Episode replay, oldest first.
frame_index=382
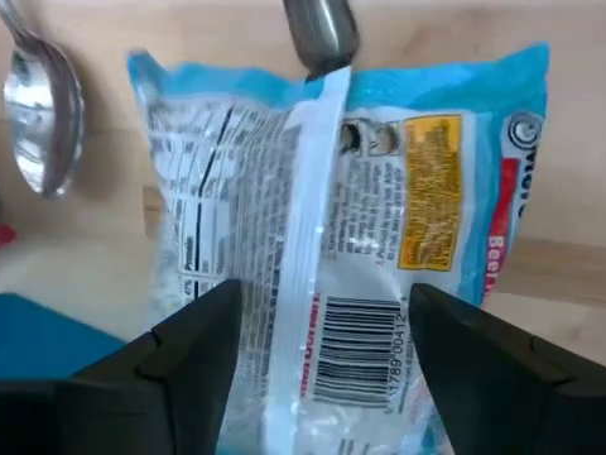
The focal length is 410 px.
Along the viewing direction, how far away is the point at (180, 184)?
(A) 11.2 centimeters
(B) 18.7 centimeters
A

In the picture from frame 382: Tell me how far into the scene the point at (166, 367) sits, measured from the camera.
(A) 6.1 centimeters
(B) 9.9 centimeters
A

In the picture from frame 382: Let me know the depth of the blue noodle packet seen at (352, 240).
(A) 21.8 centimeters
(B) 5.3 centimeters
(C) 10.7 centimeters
C

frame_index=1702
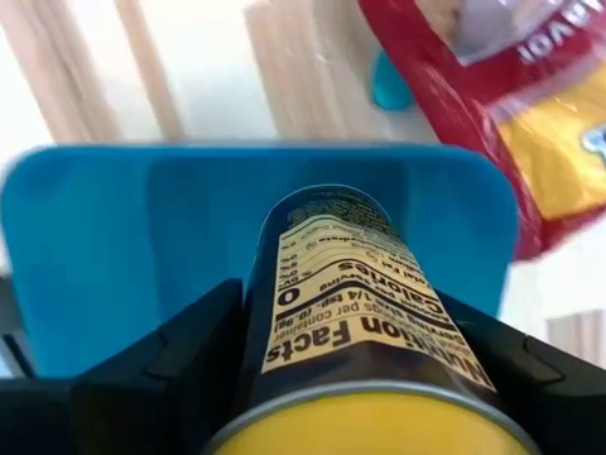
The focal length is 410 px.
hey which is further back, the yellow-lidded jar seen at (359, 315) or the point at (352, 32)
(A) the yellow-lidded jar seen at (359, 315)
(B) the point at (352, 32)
B

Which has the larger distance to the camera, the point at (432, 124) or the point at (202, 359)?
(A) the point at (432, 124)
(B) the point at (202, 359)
A

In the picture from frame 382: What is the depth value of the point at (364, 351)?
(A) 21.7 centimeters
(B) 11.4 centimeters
B

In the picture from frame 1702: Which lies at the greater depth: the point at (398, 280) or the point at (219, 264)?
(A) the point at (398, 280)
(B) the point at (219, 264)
B

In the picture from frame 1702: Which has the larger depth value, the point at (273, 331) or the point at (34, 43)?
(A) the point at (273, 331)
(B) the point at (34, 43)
B

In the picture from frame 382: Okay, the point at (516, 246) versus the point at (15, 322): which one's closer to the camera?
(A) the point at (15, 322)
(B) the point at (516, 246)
B

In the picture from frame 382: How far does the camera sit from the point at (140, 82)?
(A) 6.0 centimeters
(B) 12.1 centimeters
B

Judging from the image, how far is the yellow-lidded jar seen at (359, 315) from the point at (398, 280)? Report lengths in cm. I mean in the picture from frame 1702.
1.8 centimeters

